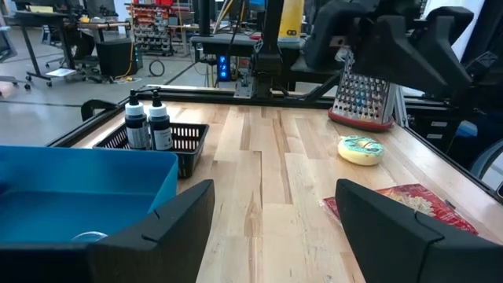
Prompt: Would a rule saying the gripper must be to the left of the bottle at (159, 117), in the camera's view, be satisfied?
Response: no

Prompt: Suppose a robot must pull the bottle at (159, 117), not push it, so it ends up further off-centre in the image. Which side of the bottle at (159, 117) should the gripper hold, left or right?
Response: left

